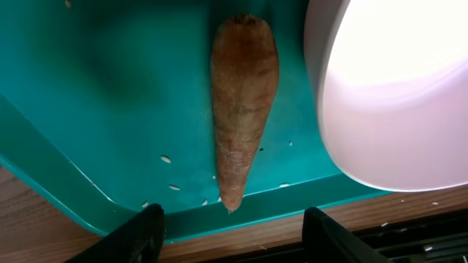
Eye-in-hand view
Horizontally in the image, the pale pink plate at (395, 95) is, relative to the thin orange carrot, to the right.
The thin orange carrot sits, compared with the teal tray at (110, 109), to the right in the photo.
The vertical direction in the image that takes the gripper toward the pale pink plate at (395, 95) is up.
